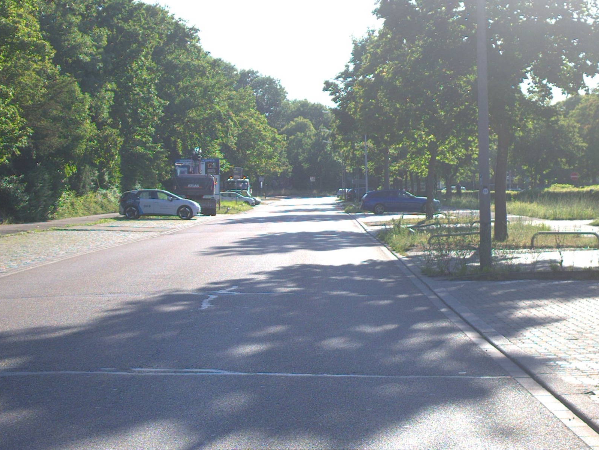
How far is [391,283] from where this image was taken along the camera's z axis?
66.5 ft

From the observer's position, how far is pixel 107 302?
1693cm

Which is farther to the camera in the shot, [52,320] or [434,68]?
[434,68]

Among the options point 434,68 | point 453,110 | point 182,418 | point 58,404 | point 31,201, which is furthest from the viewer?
point 31,201

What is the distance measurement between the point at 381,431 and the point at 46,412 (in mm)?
2298

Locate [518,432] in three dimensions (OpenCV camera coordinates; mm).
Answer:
(1382, 1303, 8100)

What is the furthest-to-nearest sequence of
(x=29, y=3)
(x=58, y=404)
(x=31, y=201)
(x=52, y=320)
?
(x=31, y=201)
(x=29, y=3)
(x=52, y=320)
(x=58, y=404)

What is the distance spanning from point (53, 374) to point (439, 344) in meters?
3.94

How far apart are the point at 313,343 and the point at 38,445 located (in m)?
5.25

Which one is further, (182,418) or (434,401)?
(434,401)

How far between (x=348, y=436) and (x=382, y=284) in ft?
40.0

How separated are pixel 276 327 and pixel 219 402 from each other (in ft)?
15.7

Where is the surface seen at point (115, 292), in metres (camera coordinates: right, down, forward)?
(-2.65, 0.97, 18.43)

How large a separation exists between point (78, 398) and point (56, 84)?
49255mm

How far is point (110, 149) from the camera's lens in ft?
215

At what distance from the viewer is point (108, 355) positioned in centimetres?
1154

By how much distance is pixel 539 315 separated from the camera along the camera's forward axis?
15.1 metres

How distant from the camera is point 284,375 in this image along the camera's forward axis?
10.4 meters

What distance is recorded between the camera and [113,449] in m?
7.50

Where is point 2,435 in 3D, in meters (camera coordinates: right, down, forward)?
(-1.82, 1.28, 7.85)

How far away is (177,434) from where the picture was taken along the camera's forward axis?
25.7 ft

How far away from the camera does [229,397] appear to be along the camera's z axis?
363 inches
